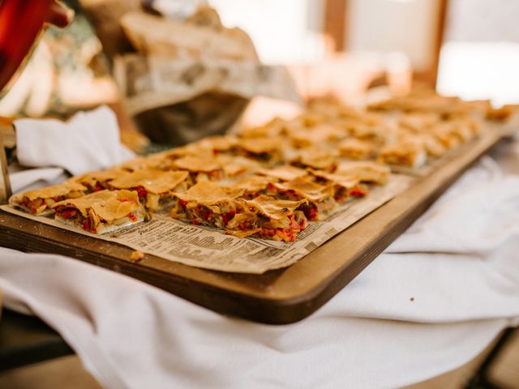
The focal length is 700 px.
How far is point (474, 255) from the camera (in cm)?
65.6
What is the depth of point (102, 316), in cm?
48.8
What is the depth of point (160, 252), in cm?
54.1
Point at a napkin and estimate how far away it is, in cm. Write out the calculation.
Pixel: (71, 142)
Edges: (16, 143), (130, 151)
Apparent span = √((130 − 16)² + (151 − 143)²) = 114 px
Actual span ≈ 12.0 cm
Depth = focal length × actual span / apparent span = 700 × 12.0 / 114 = 73.7 cm
